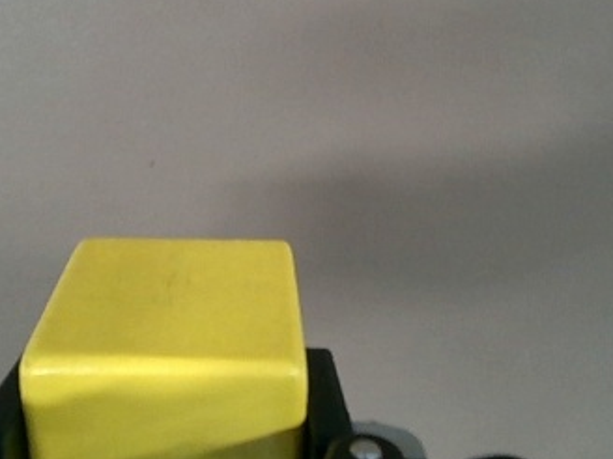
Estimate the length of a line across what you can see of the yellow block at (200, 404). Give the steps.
Physical size ~ 4.8 cm
Endpoints: (25, 404), (305, 404)
Apparent size = 305 - 25 = 280 px
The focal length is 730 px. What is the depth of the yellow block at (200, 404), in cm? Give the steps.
Distance from the camera = focal length * physical size / apparent size = 730 * 4.8 / 280 = 12.5 cm
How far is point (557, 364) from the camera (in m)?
0.27
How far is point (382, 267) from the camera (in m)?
0.26
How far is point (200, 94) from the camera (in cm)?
24.9
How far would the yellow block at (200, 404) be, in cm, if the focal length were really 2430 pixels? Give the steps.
Distance from the camera = focal length * physical size / apparent size = 2430 * 4.8 / 280 = 41.7 cm
